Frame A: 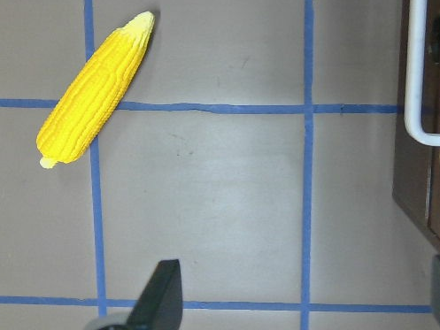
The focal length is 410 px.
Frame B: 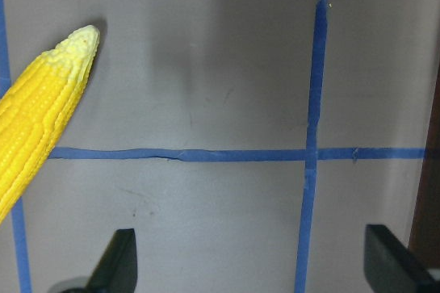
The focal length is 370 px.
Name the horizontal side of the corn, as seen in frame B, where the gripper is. right
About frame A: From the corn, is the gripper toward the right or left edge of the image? right
